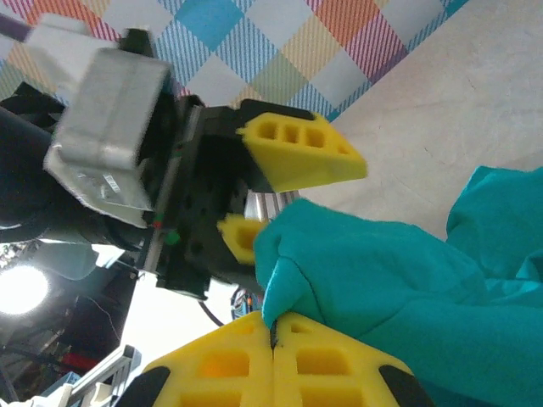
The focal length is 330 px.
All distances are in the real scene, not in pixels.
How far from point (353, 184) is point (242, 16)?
0.35m

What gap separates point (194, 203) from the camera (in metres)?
0.16

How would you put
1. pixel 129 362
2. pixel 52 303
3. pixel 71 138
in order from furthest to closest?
pixel 52 303 → pixel 129 362 → pixel 71 138

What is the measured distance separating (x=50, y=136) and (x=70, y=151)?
0.301 feet

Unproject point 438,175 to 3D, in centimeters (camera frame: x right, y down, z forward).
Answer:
(21.2, -3.6, 41.2)

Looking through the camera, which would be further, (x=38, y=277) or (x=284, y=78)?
(x=38, y=277)

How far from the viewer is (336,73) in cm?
66.2

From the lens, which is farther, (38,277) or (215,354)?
(38,277)

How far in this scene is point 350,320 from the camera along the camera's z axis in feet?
0.31

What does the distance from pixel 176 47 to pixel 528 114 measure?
0.54 metres

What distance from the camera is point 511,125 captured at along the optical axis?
1.229 feet

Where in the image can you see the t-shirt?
(382,280)

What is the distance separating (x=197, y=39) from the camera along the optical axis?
59.6 cm

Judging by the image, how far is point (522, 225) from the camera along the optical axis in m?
0.29

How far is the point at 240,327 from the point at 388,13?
685mm

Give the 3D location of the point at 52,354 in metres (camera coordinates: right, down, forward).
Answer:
(-1.704, 1.189, 2.610)

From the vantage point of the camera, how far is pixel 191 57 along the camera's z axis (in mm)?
613

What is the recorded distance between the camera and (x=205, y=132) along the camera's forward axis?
0.16m
